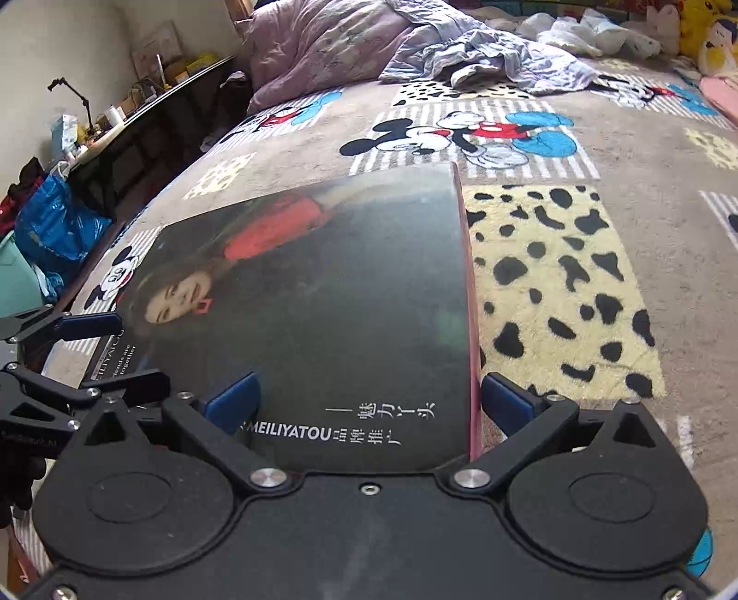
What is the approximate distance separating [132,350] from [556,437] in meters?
0.242

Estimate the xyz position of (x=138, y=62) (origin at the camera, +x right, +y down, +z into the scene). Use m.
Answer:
(-1.351, -1.371, 1.283)

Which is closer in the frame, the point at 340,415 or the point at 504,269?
the point at 340,415

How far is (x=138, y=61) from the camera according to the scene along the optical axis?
50.29 inches

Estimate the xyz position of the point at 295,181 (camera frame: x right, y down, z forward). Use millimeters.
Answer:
(-116, -182, 503)

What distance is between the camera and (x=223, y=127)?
145.7 centimetres

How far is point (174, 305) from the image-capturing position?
20.5cm

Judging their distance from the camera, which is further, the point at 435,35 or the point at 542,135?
the point at 435,35

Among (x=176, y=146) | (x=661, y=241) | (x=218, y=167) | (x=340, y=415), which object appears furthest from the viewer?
(x=176, y=146)

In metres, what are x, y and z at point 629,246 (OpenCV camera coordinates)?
(0.251, -0.051, 0.262)

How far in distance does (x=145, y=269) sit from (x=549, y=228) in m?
0.381

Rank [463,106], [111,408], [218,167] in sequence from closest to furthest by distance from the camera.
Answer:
[111,408], [463,106], [218,167]

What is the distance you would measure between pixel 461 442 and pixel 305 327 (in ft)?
0.266

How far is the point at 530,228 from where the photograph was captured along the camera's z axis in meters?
0.310

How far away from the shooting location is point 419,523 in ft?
0.151

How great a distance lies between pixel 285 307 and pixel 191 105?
199.8 cm

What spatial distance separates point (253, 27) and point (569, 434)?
4.291 ft

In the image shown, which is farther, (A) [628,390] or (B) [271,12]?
(B) [271,12]

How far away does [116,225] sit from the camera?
1.035 m

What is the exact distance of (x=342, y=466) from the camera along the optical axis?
0.337ft

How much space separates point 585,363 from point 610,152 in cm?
34.5

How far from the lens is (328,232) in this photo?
0.185 metres

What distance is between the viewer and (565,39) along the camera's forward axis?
688 millimetres
